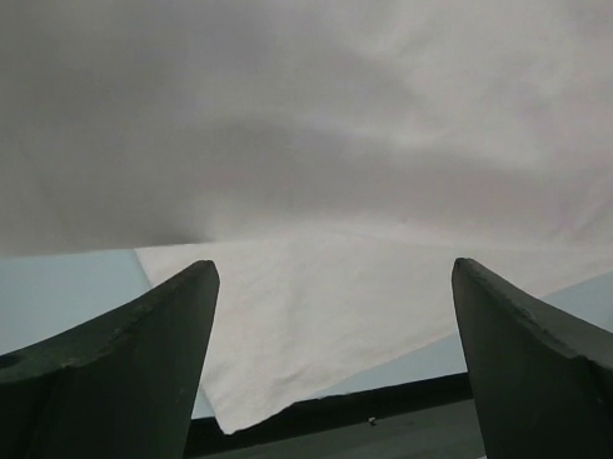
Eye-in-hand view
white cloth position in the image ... column 347, row 96
